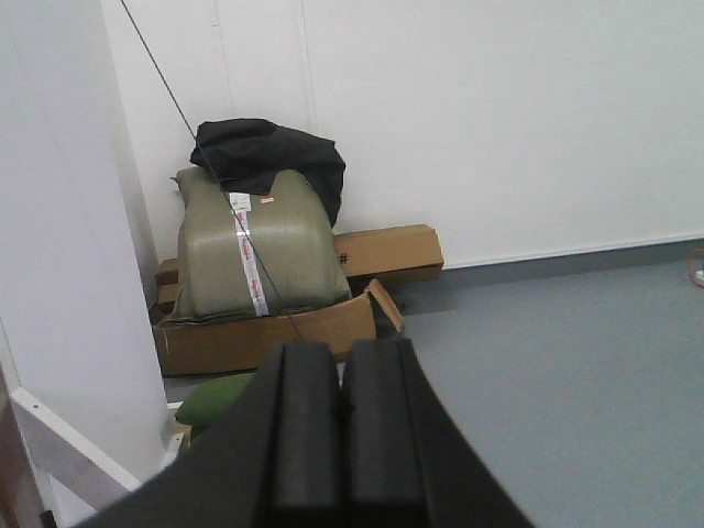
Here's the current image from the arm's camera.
<question>Guess how far the surface at <647, 108> is from the lens. Answer in a sentence.</question>
<answer>The depth of the surface at <647, 108> is 8 ft.</answer>
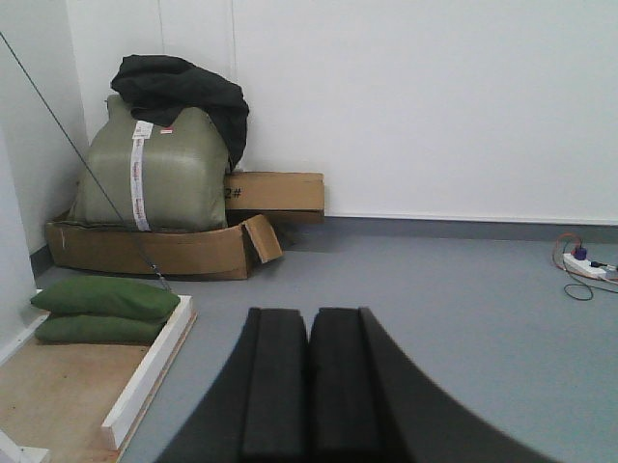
<question>Guess how far the surface at <162, 30> is from the lens. Answer in a sentence.</question>
<answer>The depth of the surface at <162, 30> is 7 ft.</answer>
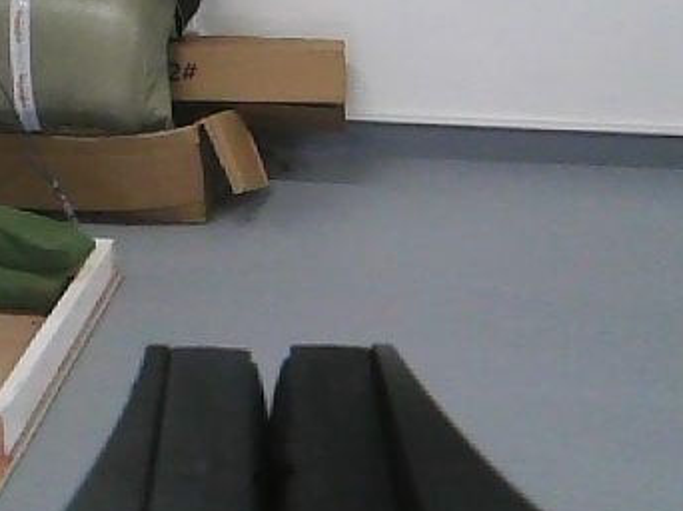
<question>Guess how far the surface at <6, 160> is from the lens. Answer in a sentence.</question>
<answer>The depth of the surface at <6, 160> is 7 ft.</answer>
